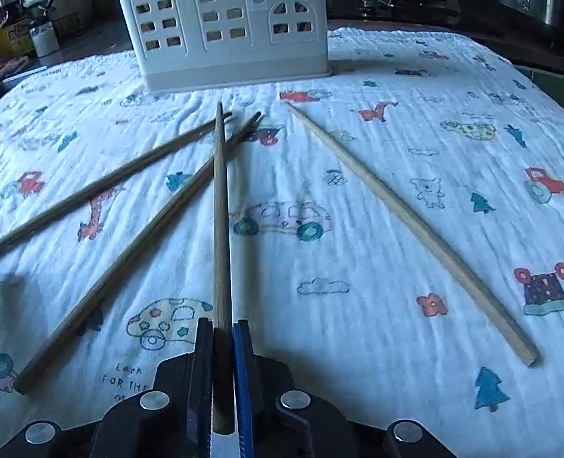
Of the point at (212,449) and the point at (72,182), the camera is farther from the point at (72,182).
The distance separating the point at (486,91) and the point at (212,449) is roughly 39.0 cm.
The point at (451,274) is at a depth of 15.6 cm.
